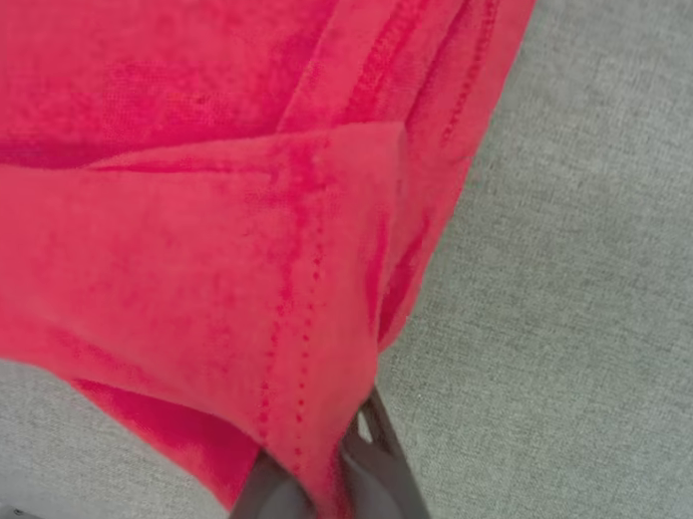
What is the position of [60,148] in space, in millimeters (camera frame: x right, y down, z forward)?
(-79, -31, 133)

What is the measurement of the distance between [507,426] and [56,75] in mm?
165

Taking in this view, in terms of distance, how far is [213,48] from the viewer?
0.129 metres

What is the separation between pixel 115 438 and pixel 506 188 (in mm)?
149

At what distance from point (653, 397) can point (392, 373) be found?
0.078 metres

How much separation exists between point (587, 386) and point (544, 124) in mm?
77

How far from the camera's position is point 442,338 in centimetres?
14.6

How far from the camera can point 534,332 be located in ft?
0.473

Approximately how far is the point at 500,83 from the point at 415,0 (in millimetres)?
31

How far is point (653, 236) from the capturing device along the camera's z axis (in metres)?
0.139

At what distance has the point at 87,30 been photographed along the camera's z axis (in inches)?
5.12

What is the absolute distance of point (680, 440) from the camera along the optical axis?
147mm

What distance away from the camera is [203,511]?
162mm

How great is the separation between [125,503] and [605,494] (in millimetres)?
161

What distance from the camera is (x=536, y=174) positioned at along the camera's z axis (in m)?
0.138

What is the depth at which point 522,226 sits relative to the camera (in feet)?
0.461

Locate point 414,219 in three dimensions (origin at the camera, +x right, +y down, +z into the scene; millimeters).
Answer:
(17, -10, 128)

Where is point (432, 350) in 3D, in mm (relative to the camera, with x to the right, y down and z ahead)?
(26, 28, 147)
